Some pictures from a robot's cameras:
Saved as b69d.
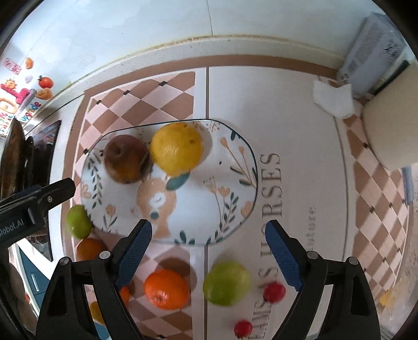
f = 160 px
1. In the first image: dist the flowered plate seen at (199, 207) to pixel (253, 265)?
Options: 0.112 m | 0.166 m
0.112 m
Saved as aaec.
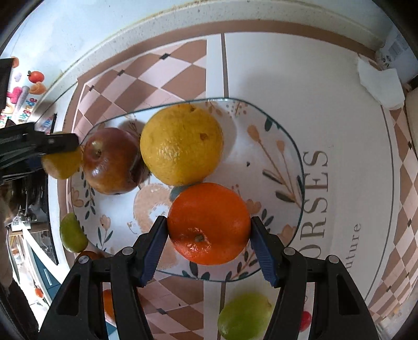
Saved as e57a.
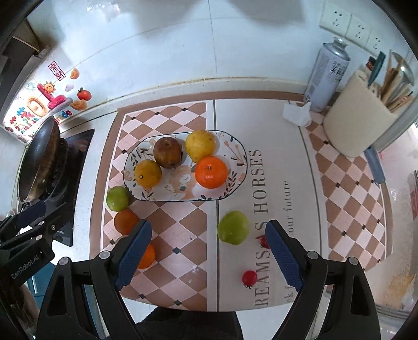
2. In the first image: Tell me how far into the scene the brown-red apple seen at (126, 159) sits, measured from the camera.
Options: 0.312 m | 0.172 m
0.172 m
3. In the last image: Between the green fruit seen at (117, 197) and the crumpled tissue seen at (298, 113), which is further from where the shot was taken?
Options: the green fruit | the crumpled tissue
the crumpled tissue
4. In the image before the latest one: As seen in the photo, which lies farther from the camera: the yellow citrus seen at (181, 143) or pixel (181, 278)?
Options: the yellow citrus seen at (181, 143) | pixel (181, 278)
pixel (181, 278)
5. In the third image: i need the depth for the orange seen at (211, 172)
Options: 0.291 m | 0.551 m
0.291 m
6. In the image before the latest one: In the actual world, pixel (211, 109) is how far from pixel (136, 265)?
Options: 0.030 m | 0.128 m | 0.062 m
0.128 m
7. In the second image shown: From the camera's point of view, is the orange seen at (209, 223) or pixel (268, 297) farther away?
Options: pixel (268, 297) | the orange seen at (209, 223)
pixel (268, 297)
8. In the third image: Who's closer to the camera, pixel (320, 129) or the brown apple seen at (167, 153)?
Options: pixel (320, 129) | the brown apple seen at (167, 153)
the brown apple seen at (167, 153)
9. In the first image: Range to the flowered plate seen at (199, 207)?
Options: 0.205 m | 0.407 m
0.205 m
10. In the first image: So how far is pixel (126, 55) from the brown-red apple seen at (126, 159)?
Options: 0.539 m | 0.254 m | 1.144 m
0.254 m
